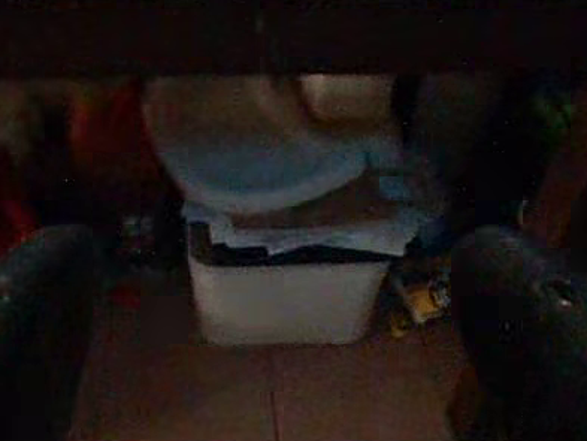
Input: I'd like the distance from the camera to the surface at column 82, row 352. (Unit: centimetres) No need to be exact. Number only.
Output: 9
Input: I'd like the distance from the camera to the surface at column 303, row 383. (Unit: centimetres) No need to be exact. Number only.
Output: 95
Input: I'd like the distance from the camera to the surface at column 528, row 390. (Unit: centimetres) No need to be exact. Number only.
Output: 8
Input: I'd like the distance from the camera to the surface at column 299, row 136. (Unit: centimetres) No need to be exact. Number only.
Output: 94
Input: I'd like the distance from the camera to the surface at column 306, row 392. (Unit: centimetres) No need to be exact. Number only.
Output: 94
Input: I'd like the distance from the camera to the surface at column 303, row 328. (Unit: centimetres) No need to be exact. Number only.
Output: 102
